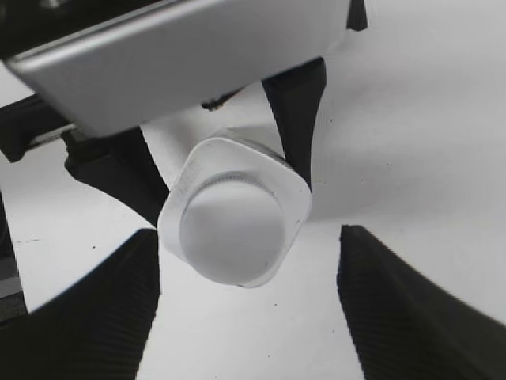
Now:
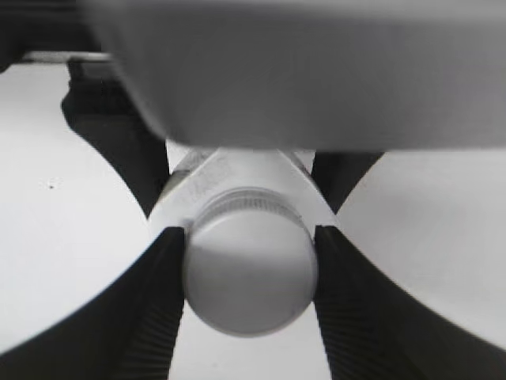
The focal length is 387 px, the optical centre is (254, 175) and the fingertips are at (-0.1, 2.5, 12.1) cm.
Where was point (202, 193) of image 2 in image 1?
[185, 193]
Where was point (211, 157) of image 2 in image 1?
[185, 165]
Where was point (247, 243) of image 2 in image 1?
[221, 202]
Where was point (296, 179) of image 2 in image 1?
[253, 157]
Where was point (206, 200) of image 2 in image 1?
[189, 195]
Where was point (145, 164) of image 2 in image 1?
[143, 189]
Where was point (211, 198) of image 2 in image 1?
[191, 192]
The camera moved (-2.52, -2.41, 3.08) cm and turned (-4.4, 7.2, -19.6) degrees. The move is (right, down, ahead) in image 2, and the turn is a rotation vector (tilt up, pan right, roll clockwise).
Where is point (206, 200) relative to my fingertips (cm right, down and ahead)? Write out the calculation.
In image 1: (189, 195)
Lens distortion: small
Corrected for the turn = (189, 195) rotated by (4.4, -7.2, 19.6) degrees = (141, 134)
Disparity in y = 134 - 200 = -66 px
Pixels from centre = 134 - 175 = -41 px
Depth = (focal length * move down - pixels from centre * move ahead) / disparity = (387 * (-2.41) - (-41) * 3.08) / (-66) = (-932.67 - (-126.28)) / (-66) = -806.39 / (-66) = 12.2 cm
Right of the camera = (x - centre x) * depth / focal length = (206 - 254) * 12.2 / 387 = -1.5 cm
Down from the camera = (y - centre y) * depth / focal length = (200 - 175) * 12.2 / 387 = 0.8 cm
From the fingertips = (right, down, depth) - fingertips = (-1.5, 0.8, 12.2) - (-0.1, 2.5, 12.1) = (-1.4, -1.7, 0.1) cm
Between the fingers? maybe
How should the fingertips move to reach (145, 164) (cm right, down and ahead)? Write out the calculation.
In image 1: (143, 189)
Lens distortion: small
Corrected for the turn = (143, 189) rotated by (4.4, -7.2, 19.6) degrees = (95, 111)
Disparity in y = 111 - 164 = -53 px
Pixels from centre = 111 - 175 = -64 px
Depth = (focal length * move down - pixels from centre * move ahead) / disparity = (387 * (-2.41) - (-64) * 3.08) / (-53) = (-932.67 - (-197.12)) / (-53) = -735.55 / (-53) = 13.9 cm
Right of the camera = (x - centre x) * depth / focal length = (145 - 254) * 13.9 / 387 = -3.9 cm
Down from the camera = (y - centre y) * depth / focal length = (164 - 175) * 13.9 / 387 = -0.4 cm
From the fingertips = (right, down, depth) - fingertips = (-3.9, -0.4, 13.9) - (-0.1, 2.5, 12.1) = (-3.8, -2.9, 1.8) cm
Between the fingers? no
